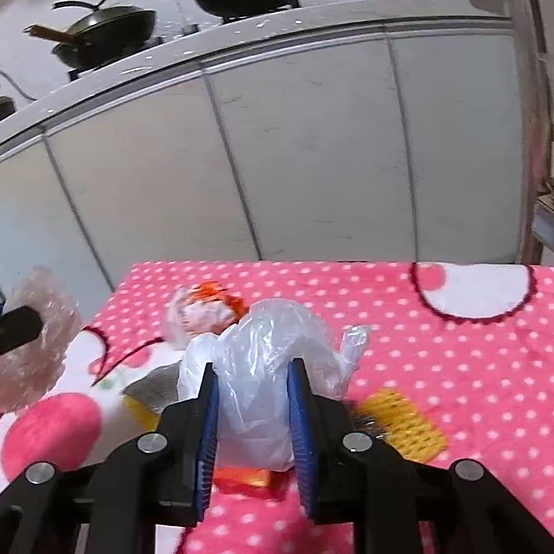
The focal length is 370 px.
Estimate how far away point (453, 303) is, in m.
0.276
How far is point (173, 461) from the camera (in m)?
0.076
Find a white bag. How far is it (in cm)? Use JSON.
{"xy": [253, 353], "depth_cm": 12.7}
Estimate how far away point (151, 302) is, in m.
0.408
